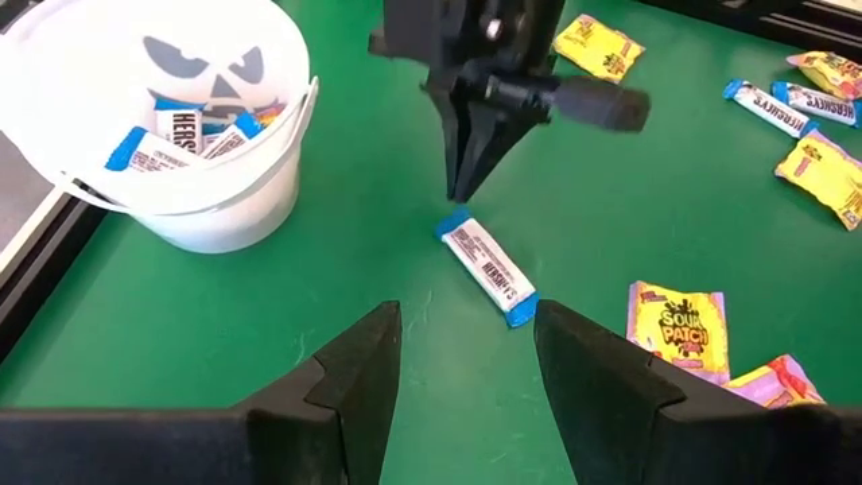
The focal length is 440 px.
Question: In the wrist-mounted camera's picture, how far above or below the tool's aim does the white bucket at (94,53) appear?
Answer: 7.5 cm up

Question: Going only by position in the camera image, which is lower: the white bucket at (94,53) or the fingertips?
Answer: the fingertips

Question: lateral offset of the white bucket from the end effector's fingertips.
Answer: 21.0 cm to the left

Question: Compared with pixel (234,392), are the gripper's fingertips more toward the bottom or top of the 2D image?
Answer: top

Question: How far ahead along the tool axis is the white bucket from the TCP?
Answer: 18.0 cm

